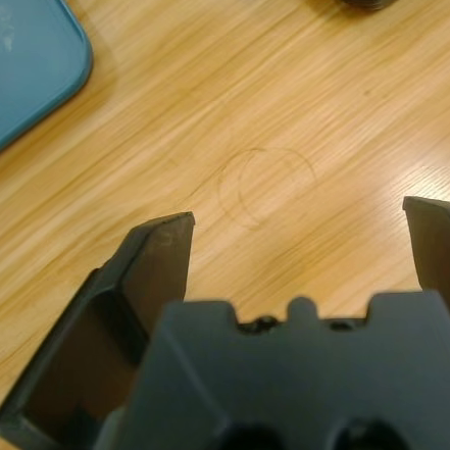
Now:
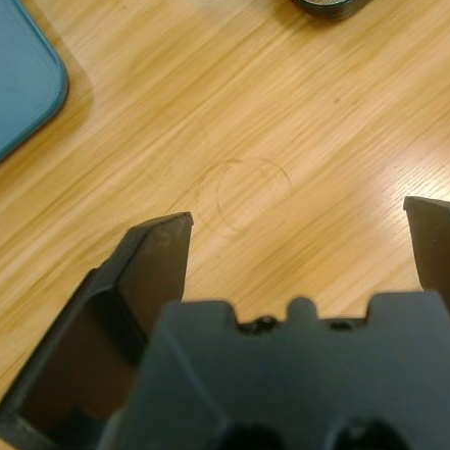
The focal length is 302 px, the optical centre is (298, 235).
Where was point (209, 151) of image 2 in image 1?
[234, 138]
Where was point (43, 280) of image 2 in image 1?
[58, 260]
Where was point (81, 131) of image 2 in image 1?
[103, 110]
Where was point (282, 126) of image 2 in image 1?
[309, 116]
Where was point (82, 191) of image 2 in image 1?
[102, 171]
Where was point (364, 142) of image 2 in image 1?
[392, 137]
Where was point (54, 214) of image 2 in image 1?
[72, 194]
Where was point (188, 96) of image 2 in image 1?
[215, 80]
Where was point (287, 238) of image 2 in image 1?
[308, 231]
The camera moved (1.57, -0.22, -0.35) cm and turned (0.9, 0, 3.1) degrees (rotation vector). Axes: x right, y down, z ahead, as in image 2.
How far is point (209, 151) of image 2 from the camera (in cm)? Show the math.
In image 1: (234, 138)
Lens distortion: small
Without the rotation = (234, 138) rotated by (-0.9, 0, -3.1) degrees = (229, 147)
Disparity in x = 229 - 209 = 20 px
Pixels from centre = 229 - 298 = -69 px
Depth = (focal length * move right - pixels from centre * move ahead) / disparity = (302 * 1.57 - (-69) * (-0.35)) / 20 = (474.14 - 24.15) / 20 = 449.99 / 20 = 22.5 cm
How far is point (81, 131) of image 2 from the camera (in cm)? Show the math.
In image 1: (103, 110)
Lens distortion: small
Without the rotation = (103, 110) rotated by (-0.9, 0, -3.1) degrees = (98, 126)
Disparity in x = 98 - 81 = 17 px
Pixels from centre = 98 - 298 = -200 px
Depth = (focal length * move right - pixels from centre * move ahead) / disparity = (302 * 1.57 - (-200) * (-0.35)) / 17 = (474.14 - 70) / 17 = 404.14 / 17 = 23.8 cm
